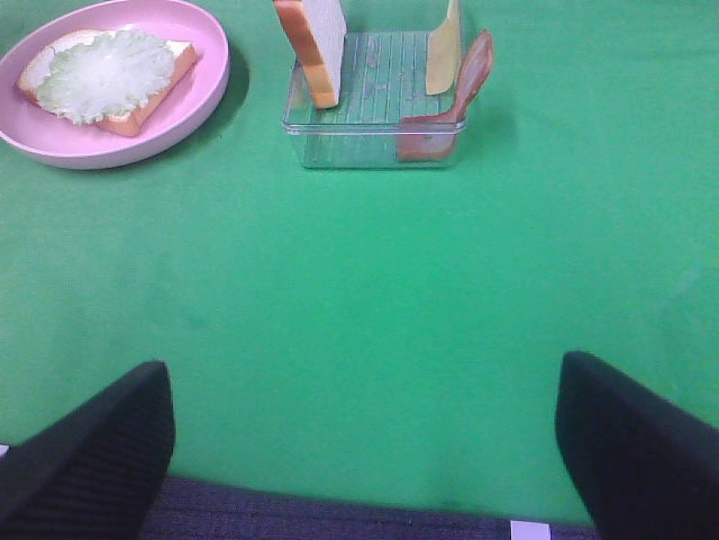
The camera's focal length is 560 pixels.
(1) How far back from the lens is the surface at (207, 252)? Report lengths in cm. Roughly is fine.
Solution: 40 cm
(2) Which is closer to where the photo was taken from, the surface at (334, 169) or the surface at (458, 449)?
Solution: The surface at (458, 449)
(3) please estimate depth for the surface at (380, 74)
Report lengths in cm. Roughly is fine.
Solution: 49 cm
(4) From where this photo was taken, how far away is the surface at (302, 200)? Report lengths in cm. Roughly is fine.
Solution: 42 cm
(5) camera to the surface at (573, 197) distance pls
Report lengths in cm. Roughly is fine.
Solution: 40 cm
(6) Tell me the distance from the camera to the surface at (518, 133). Report lengths in cm. Roughly is fine.
Solution: 44 cm
(7) If I drew a straight line from the surface at (518, 133) to the surface at (334, 169), how long would it be? Report lengths in cm. Roughly is fine.
Solution: 15 cm
